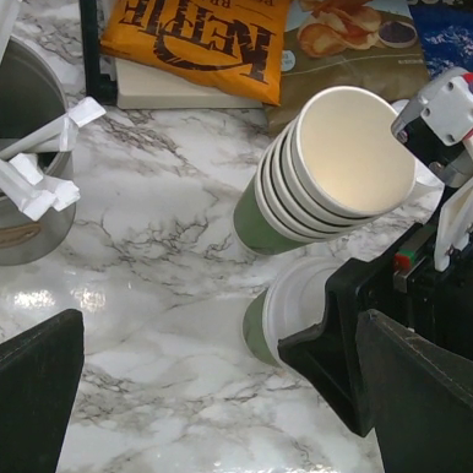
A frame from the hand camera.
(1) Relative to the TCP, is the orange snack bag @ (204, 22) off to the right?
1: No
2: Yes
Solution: 1
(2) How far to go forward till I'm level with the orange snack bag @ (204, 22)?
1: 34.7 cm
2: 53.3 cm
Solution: 1
